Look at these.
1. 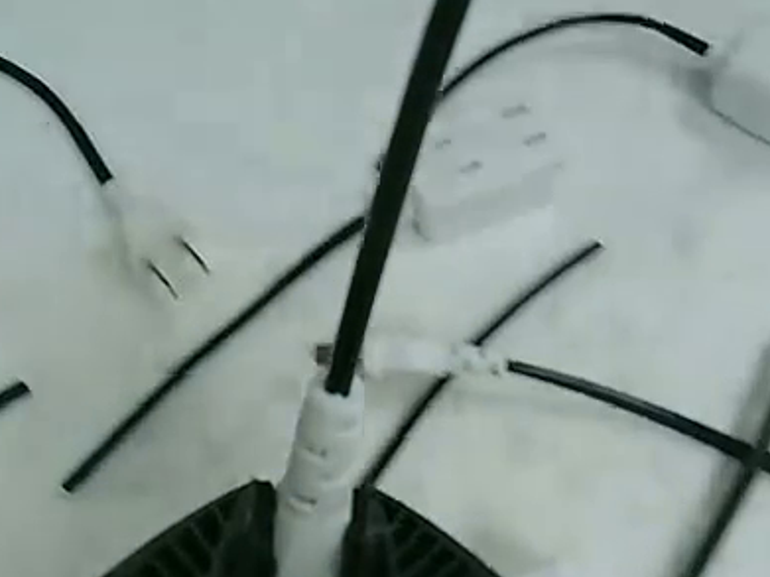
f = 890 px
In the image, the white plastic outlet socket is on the right.
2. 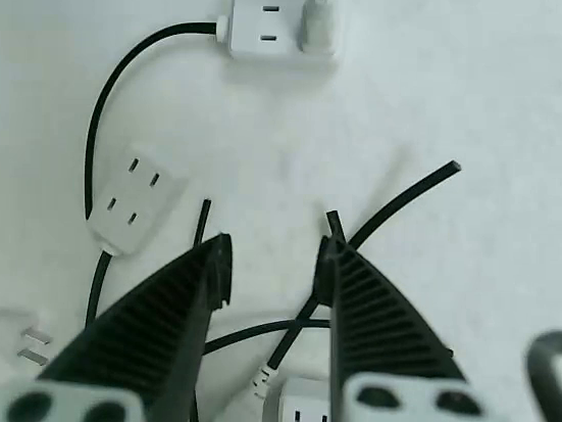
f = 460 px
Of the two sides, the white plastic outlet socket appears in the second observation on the left.
